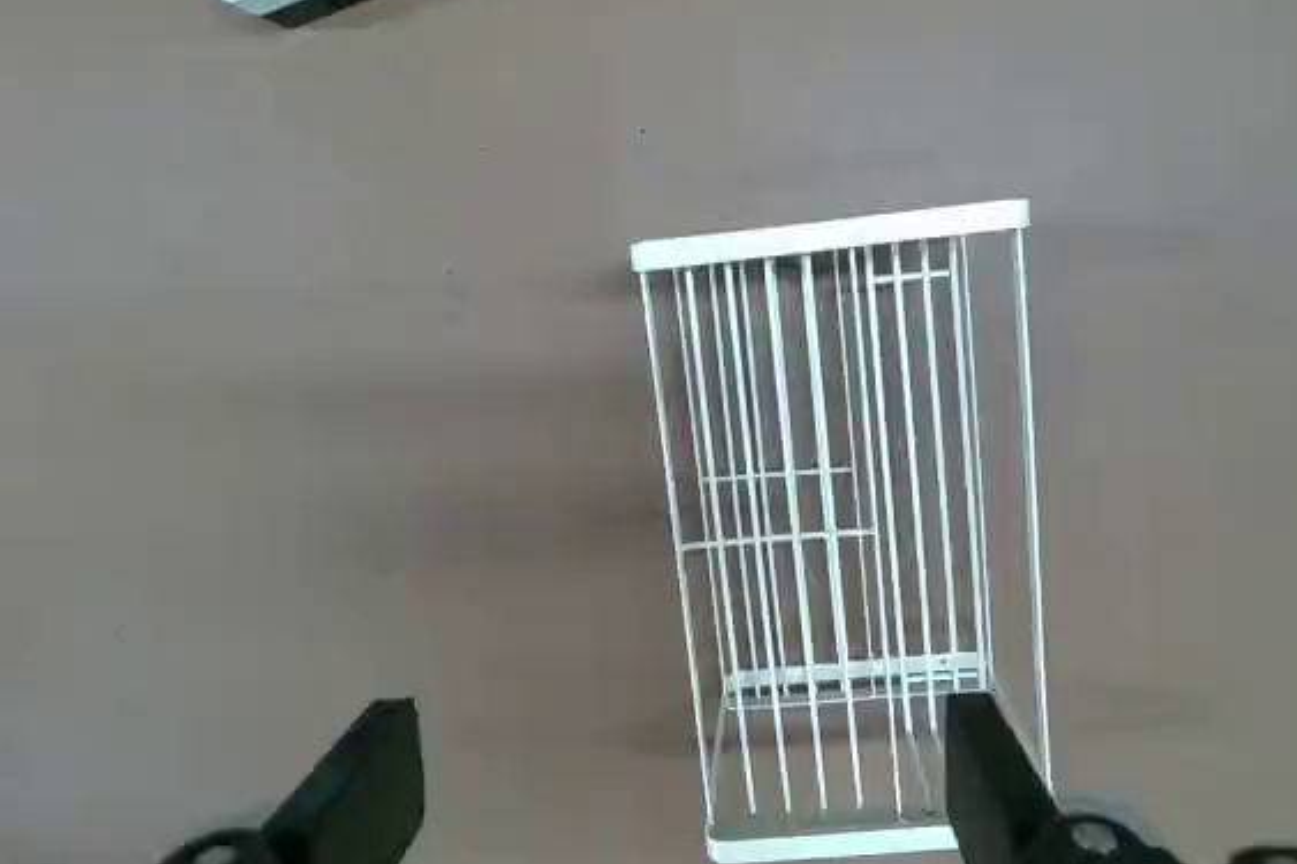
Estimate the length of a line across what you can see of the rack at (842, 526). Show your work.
Actual size ~ 30.5 cm
Edge pixels: (828, 222), (900, 854)
Apparent size = sqrt((900 - 828)**2 + (854 - 222)**2) = 636 px
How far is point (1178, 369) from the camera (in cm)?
56.9
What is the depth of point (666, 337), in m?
0.581
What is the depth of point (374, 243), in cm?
58.1
